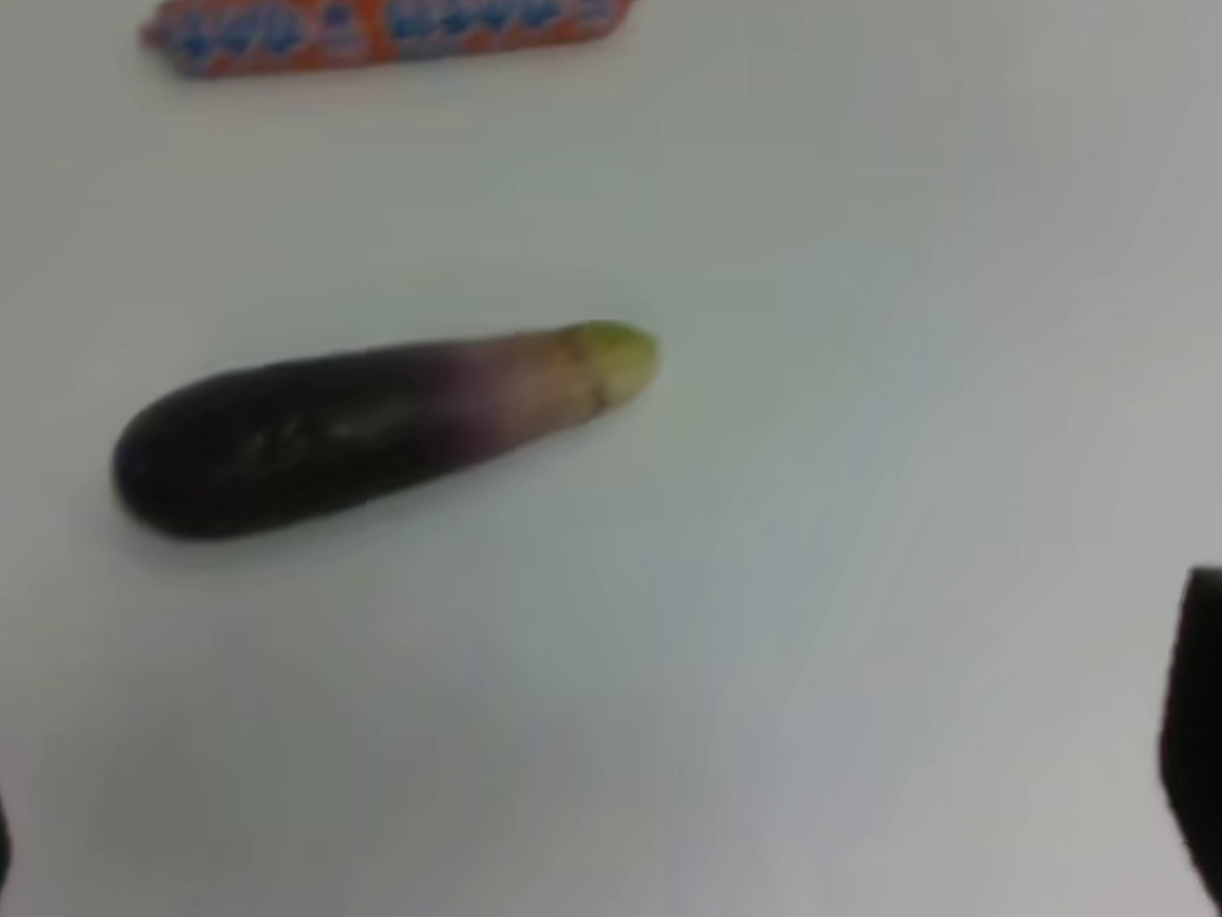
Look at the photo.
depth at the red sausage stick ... 505 millimetres
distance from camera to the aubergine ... 400 millimetres
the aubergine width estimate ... 41 millimetres
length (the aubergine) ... 157 millimetres
